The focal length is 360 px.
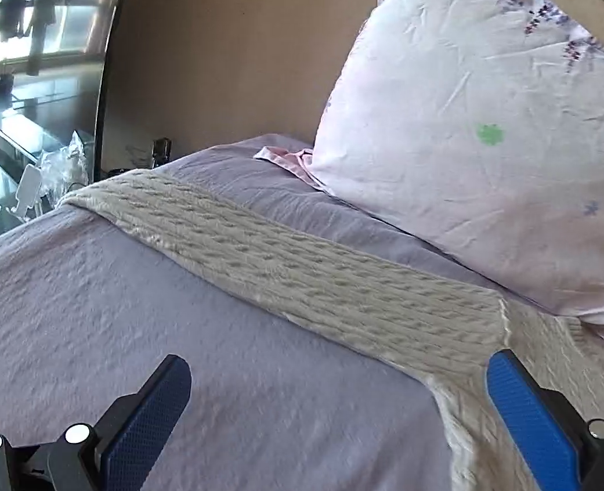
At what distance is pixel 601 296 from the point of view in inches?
11.95

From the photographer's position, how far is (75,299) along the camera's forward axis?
19.2cm

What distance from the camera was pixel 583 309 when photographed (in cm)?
31.9

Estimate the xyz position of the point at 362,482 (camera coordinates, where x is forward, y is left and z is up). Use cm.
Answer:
(14.8, -2.8, -11.8)

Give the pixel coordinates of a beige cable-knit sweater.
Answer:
(592, 389)

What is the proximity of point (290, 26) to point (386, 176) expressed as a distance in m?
0.350

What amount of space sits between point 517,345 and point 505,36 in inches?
12.78

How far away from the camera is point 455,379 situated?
215 mm

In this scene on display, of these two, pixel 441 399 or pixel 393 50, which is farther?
pixel 393 50

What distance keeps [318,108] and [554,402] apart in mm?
559

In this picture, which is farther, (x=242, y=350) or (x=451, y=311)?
(x=451, y=311)

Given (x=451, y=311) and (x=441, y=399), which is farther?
(x=451, y=311)

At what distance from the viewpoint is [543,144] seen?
0.938ft

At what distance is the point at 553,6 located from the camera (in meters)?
0.289

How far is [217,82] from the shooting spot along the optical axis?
0.620 metres

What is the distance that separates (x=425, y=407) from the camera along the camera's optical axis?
0.645 ft

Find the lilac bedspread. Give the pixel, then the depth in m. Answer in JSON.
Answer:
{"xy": [138, 340], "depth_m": 0.184}

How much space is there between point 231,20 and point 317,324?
0.588 meters

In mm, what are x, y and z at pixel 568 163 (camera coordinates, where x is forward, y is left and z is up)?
(279, -263, 87)
